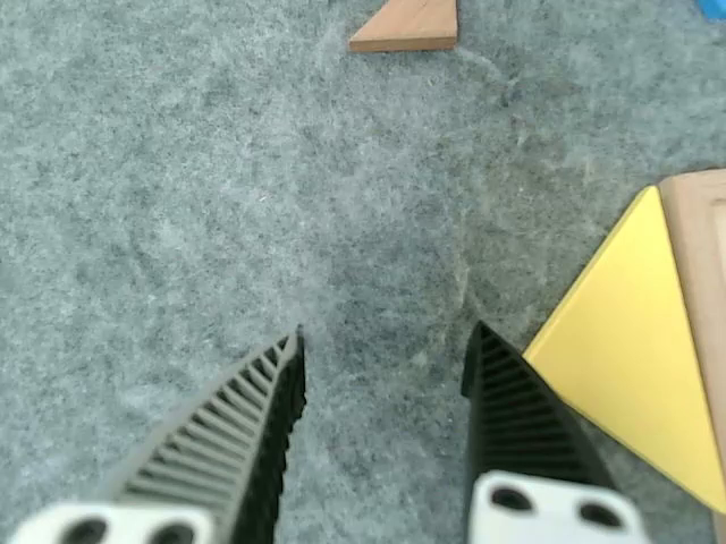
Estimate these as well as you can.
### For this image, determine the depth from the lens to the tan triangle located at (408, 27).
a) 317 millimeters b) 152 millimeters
b)

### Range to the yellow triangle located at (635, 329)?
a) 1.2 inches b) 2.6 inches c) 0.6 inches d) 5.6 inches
d)

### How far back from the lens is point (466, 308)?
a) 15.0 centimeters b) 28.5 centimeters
a)

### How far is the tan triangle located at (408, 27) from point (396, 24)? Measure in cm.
0.4 centimeters

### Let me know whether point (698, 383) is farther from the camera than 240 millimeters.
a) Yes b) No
b)

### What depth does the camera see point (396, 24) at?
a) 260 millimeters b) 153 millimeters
b)

